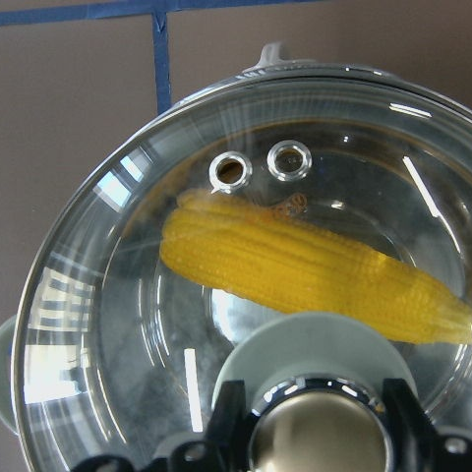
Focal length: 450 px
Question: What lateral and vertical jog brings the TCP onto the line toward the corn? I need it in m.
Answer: left 0.003, then up 0.035

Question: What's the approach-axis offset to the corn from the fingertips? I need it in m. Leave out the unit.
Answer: 0.069

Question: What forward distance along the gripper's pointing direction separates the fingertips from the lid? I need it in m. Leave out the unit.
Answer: 0.068

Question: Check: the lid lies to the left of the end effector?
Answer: Yes.

